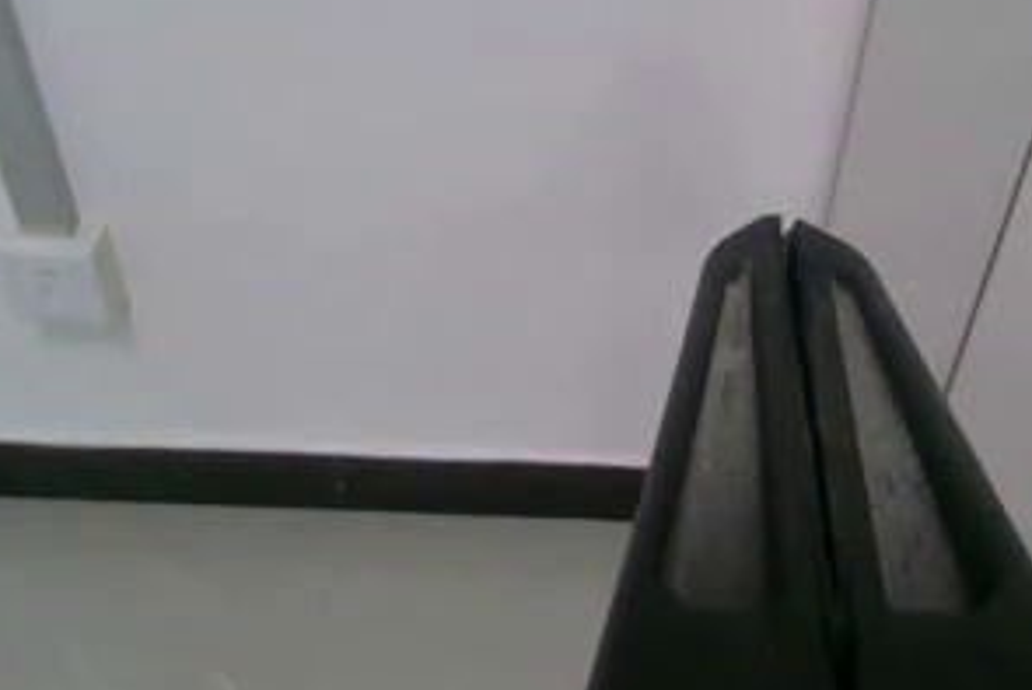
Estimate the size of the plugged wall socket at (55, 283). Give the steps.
Actual span ≈ 8.6 cm
Endpoints: (6, 293), (115, 271)
Span in the image = sqrt((115 - 6)^2 + (293 - 271)^2) = 111 px
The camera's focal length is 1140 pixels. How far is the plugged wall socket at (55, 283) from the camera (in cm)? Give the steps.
Depth = focal length * actual span / span in the image = 1140 * 8.6 / 111 = 88.3 cm
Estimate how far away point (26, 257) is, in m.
0.85
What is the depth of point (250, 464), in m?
1.04
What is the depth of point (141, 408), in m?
1.00
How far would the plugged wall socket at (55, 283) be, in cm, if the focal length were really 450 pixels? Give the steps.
Depth = focal length * actual span / span in the image = 450 * 8.6 / 111 = 34.9 cm
